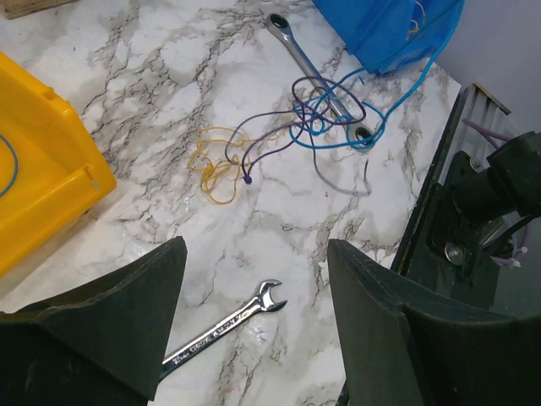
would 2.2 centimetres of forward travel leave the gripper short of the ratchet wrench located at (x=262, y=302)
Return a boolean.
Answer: true
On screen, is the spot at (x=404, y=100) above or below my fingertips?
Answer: above
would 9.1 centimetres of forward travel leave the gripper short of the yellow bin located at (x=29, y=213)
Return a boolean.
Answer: false
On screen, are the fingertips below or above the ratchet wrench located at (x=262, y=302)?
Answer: above
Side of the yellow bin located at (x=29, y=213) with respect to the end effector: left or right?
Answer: left
